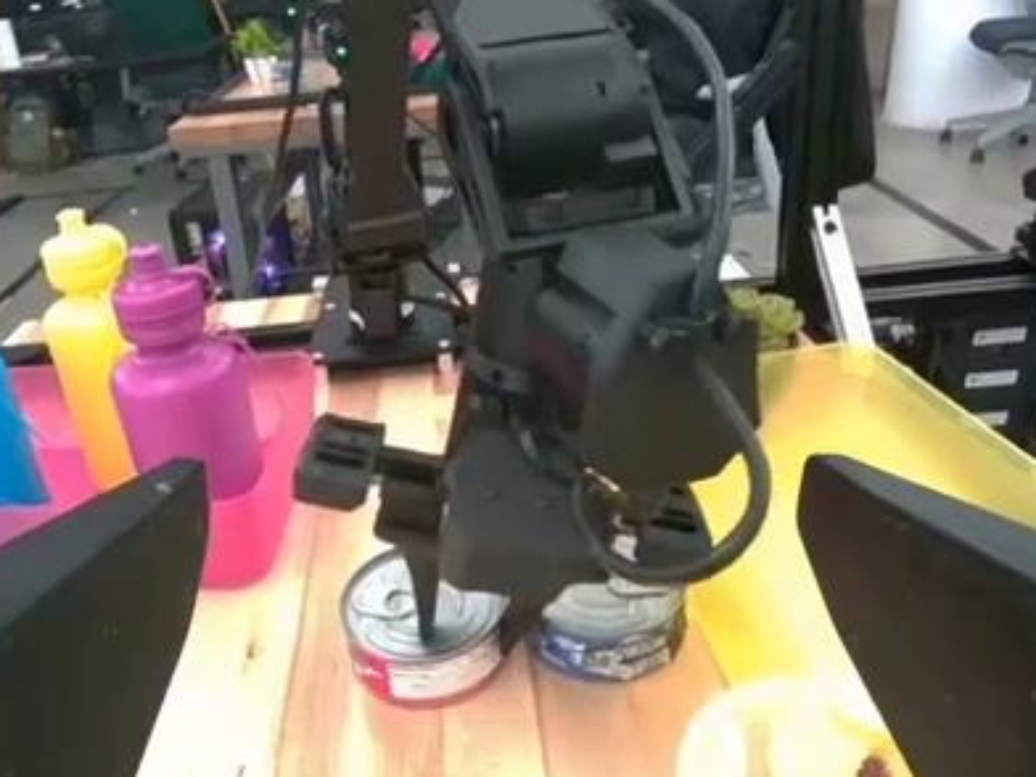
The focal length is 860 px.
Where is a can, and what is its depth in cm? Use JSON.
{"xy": [421, 675], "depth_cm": 39.9}
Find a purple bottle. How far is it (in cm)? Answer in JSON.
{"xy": [181, 373], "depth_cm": 45.8}
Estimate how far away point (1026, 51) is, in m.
3.623
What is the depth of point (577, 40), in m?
0.318
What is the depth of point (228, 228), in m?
2.028
